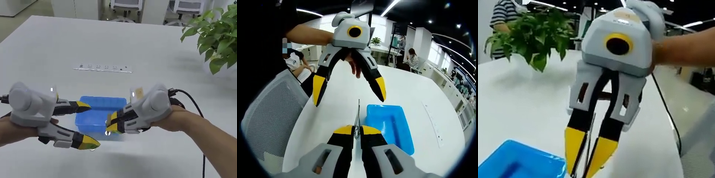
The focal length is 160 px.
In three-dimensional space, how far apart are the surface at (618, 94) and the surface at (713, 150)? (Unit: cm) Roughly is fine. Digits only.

30

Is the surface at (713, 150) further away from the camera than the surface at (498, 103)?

No.

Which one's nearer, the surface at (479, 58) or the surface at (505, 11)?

surface at (505, 11)

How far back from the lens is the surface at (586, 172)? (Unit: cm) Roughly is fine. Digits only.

14

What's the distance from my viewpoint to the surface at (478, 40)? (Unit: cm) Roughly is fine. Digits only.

228

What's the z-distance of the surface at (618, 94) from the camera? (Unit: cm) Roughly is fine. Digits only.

18

